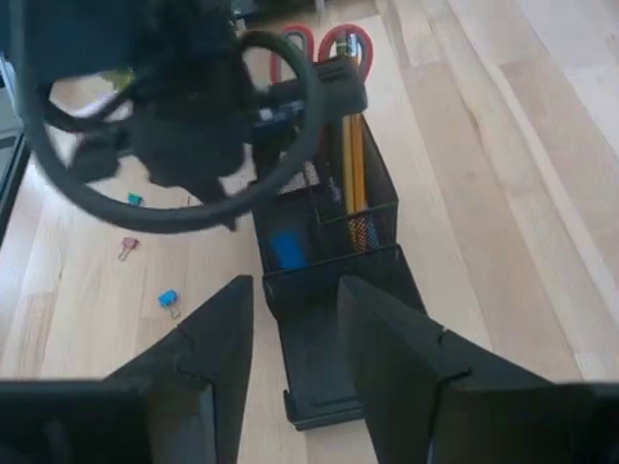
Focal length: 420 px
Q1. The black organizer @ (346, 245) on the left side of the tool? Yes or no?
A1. no

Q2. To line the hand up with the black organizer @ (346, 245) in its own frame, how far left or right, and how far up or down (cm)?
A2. right by 5.2 cm; down by 6.3 cm

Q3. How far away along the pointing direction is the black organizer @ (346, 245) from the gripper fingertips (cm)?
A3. 19.0 cm

